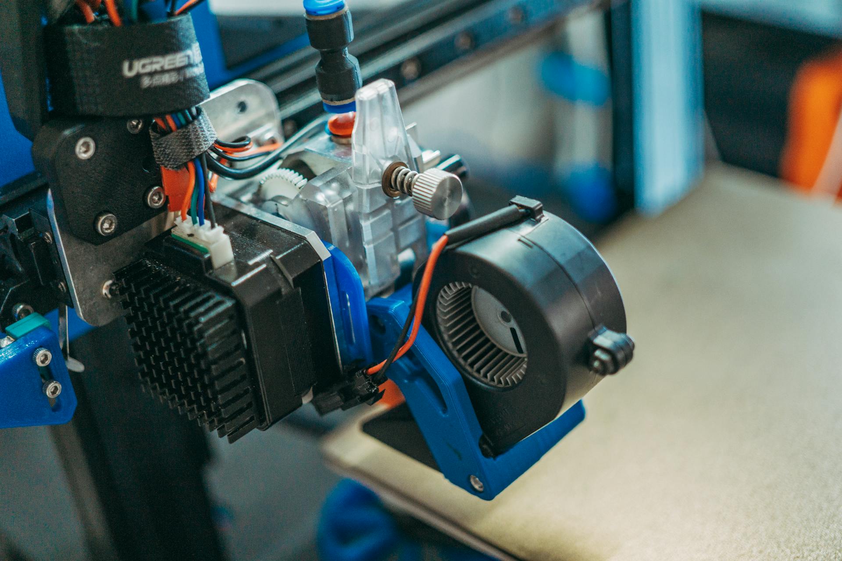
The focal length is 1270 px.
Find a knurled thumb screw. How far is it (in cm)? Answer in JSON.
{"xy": [424, 189], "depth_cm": 29.3}
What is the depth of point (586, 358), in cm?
29.1
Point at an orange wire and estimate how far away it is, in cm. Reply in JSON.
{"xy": [419, 304], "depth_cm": 30.0}
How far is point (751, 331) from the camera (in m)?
0.426
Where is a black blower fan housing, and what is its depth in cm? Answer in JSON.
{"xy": [528, 324], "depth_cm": 28.8}
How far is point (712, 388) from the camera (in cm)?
40.1
